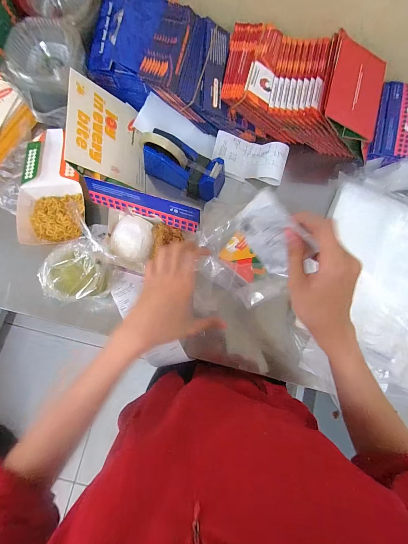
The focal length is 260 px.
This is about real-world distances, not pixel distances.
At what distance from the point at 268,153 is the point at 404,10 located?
340mm

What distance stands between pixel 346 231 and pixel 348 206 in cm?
4.8

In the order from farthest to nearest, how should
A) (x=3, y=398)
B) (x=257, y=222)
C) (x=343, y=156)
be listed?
(x=3, y=398), (x=343, y=156), (x=257, y=222)

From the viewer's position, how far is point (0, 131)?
1.683 feet

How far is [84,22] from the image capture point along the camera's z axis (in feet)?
1.62

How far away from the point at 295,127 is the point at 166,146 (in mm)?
265

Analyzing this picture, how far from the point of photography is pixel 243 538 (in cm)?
15.8

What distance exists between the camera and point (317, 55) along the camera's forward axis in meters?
0.50

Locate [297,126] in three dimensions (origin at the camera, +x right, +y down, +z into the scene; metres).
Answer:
(0.185, -0.289, 0.515)

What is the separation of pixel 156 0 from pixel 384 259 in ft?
2.12

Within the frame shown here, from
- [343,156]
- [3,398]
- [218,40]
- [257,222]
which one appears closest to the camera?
[257,222]

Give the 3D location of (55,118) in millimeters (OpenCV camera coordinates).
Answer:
(-303, -315, 531)

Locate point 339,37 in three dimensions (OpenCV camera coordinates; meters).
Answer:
(0.252, -0.436, 0.483)

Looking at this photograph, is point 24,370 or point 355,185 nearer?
point 355,185

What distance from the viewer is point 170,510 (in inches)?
6.99

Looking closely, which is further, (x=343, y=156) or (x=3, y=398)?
(x=3, y=398)

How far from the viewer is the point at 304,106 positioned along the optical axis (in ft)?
1.60

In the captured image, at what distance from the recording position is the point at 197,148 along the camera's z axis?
21.50 inches

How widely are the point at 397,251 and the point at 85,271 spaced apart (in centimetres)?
55.7

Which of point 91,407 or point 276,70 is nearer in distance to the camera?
point 91,407

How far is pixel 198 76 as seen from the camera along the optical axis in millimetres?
481

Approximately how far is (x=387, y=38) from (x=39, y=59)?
684 millimetres

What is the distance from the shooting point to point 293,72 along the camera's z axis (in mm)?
501
